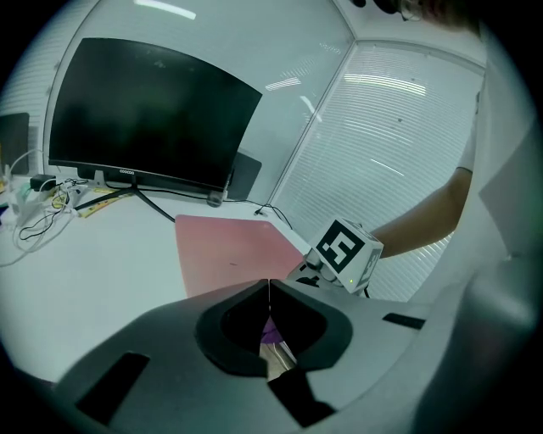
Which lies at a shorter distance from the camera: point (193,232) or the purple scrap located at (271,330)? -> purple scrap located at (271,330)
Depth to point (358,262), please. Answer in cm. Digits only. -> 12.3
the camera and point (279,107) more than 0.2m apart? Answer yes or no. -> Yes
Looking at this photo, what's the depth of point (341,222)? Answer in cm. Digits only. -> 15.2
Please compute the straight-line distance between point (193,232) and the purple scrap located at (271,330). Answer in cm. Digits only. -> 32.1
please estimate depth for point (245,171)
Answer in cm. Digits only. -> 62.1
